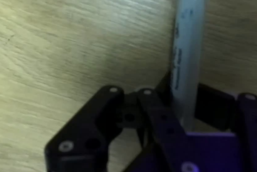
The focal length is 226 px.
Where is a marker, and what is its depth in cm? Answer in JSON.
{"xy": [189, 33], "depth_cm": 12.9}
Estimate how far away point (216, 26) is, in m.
0.165
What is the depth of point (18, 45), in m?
0.180
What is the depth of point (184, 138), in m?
0.084
